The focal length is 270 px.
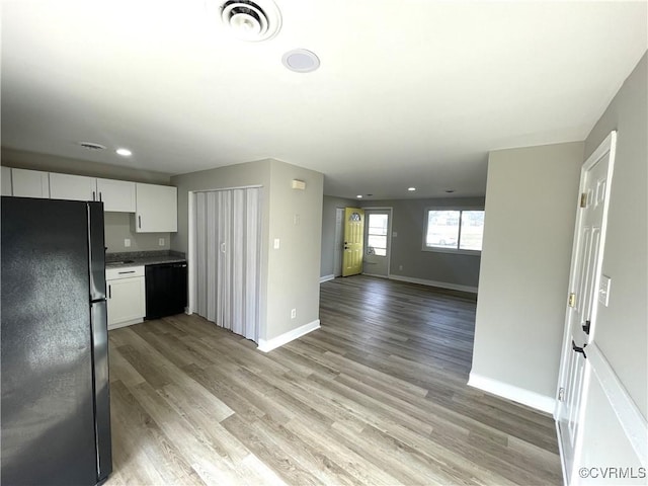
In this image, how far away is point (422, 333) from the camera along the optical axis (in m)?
3.89

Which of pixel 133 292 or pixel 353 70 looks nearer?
pixel 353 70

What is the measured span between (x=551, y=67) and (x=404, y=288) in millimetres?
5827

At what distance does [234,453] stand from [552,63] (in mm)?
2791

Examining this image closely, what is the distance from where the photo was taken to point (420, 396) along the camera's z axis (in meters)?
2.47

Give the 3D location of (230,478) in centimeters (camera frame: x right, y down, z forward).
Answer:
(-56, 142, 162)

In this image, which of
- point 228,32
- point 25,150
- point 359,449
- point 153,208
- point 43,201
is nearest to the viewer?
point 228,32

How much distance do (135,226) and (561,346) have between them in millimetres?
5365

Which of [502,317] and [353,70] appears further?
[502,317]

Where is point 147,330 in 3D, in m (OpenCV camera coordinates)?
(-2.41, 1.20, 3.66)

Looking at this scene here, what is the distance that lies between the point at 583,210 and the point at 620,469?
5.45ft

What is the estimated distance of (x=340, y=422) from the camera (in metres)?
2.11

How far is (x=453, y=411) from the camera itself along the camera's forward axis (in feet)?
7.47

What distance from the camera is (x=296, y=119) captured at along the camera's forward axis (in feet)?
6.35

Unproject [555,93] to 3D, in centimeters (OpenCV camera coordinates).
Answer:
(125, -80, 145)

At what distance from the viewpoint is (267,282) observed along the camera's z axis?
3.17 metres

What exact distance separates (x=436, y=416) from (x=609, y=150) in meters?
2.16

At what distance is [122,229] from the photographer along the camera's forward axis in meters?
4.13

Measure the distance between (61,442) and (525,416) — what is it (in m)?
3.21

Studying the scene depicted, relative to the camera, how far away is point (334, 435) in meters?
1.97

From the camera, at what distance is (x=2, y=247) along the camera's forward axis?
118 cm

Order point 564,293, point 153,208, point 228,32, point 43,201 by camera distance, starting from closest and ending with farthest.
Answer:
point 228,32, point 43,201, point 564,293, point 153,208

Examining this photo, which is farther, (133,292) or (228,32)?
(133,292)
